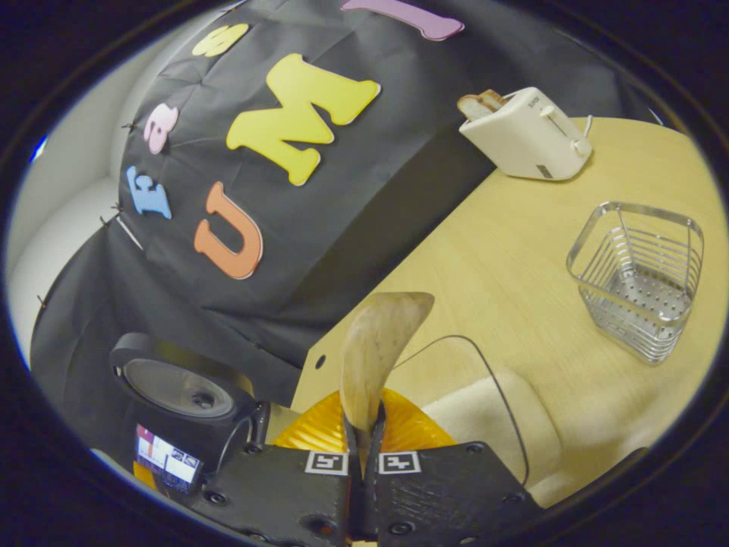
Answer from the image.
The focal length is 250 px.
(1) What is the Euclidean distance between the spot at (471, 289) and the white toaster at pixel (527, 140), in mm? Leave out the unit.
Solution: 293
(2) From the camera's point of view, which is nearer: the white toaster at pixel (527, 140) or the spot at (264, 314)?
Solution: white toaster at pixel (527, 140)
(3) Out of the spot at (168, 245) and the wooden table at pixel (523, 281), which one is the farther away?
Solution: spot at (168, 245)
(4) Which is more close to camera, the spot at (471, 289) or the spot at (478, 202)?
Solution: spot at (471, 289)
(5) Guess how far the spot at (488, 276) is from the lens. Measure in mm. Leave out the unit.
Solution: 353
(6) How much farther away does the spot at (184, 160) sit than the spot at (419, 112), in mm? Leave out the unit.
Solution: 156
